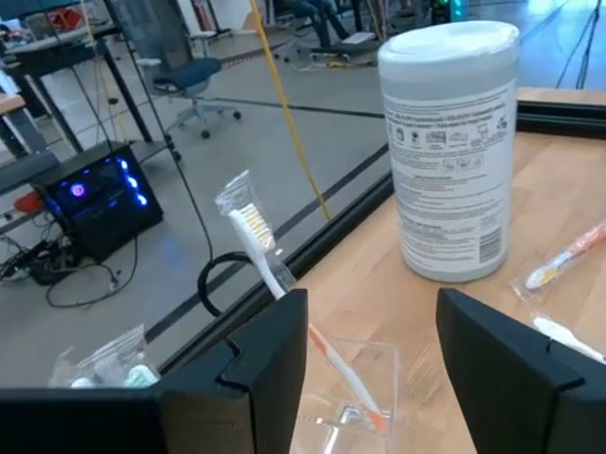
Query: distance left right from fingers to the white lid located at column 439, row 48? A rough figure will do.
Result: 7 centimetres to the right
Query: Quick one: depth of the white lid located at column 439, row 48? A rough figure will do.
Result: 30 centimetres
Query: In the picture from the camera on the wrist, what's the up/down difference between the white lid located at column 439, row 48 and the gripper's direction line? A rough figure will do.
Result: 8 centimetres up
